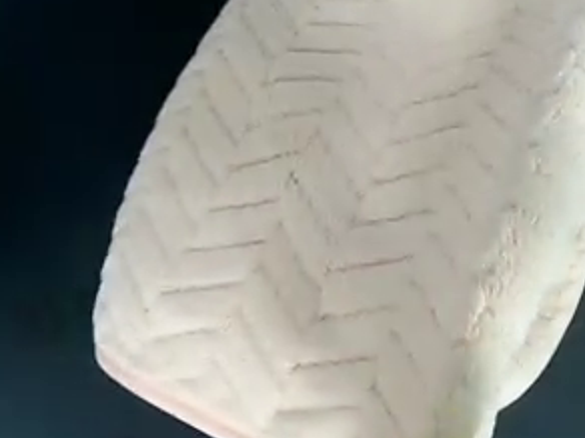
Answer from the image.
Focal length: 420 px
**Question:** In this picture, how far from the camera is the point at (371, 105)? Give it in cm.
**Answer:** 16.5

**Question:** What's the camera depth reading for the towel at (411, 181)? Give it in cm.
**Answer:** 14.7

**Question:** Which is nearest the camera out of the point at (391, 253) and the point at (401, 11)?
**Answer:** point at (391, 253)

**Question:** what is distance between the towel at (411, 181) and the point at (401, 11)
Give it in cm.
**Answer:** 8.2

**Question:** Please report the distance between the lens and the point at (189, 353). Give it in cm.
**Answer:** 15.4

